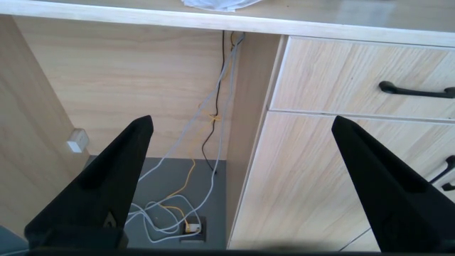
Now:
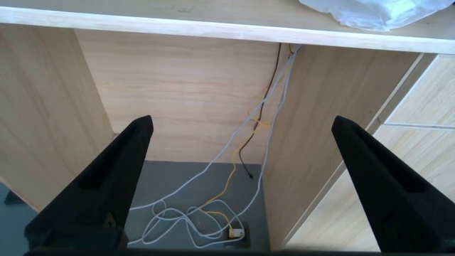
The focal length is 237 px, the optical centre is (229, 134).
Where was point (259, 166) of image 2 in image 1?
[221, 161]
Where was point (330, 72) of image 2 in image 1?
[252, 63]
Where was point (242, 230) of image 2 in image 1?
[198, 225]
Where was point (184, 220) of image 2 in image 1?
[141, 215]
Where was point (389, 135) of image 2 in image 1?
[281, 123]
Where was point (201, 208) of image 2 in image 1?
[160, 203]
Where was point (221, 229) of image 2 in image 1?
[177, 223]
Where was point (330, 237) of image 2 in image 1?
[273, 232]
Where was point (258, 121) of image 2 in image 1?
[213, 116]
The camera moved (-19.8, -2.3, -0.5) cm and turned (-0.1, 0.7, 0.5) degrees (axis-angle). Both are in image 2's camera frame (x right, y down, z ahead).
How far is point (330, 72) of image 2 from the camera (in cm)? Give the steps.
In image 1: (252, 63)
Lens distortion: small
With the camera's turn undone = (252, 63) rotated by (0.1, -0.7, -0.5) degrees = (248, 62)
Disparity in x = 248 - 330 = -82 px
Pixels from centre = 248 - 229 = 19 px
Depth = (focal length · move right - pixels from centre · move ahead) / disparity = (237 · (-19.8) - 19 · (-0.5)) / (-82) = (-4692.6 - (-9.5)) / (-82) = -4683.1 / (-82) = 57.1 cm
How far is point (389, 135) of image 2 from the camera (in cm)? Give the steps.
In image 1: (281, 123)
Lens distortion: small
With the camera's turn undone = (281, 123) rotated by (0.1, -0.7, -0.5) degrees = (278, 122)
Disparity in x = 278 - 389 = -111 px
Pixels from centre = 278 - 229 = 49 px
Depth = (focal length · move right - pixels from centre · move ahead) / disparity = (237 · (-19.8) - 49 · (-0.5)) / (-111) = (-4692.6 - (-24.5)) / (-111) = -4668.1 / (-111) = 42.1 cm
